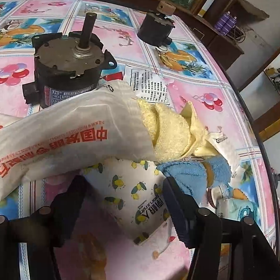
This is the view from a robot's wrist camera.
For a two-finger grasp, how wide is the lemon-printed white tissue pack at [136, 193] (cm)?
5.0 centimetres

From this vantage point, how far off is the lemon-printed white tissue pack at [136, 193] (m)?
0.111 metres

